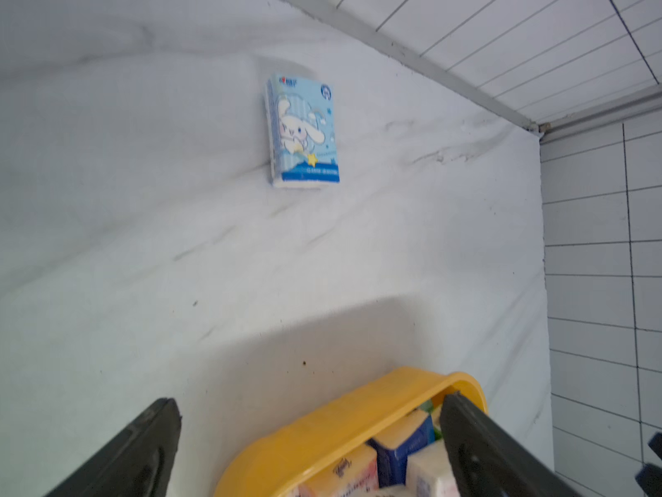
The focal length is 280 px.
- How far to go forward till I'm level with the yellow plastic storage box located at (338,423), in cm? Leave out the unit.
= 6.1
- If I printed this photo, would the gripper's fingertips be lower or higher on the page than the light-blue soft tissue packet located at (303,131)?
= lower
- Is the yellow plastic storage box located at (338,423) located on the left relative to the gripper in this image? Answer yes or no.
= no
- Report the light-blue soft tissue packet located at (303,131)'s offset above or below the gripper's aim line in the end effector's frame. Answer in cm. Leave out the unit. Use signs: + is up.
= 6.9
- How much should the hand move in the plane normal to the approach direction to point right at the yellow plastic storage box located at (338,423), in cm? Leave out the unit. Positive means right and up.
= [2.5, -10.2]
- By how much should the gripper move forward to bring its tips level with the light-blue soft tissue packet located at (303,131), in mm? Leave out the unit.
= 151
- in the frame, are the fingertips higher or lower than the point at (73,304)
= lower
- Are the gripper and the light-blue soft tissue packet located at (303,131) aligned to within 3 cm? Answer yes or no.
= no
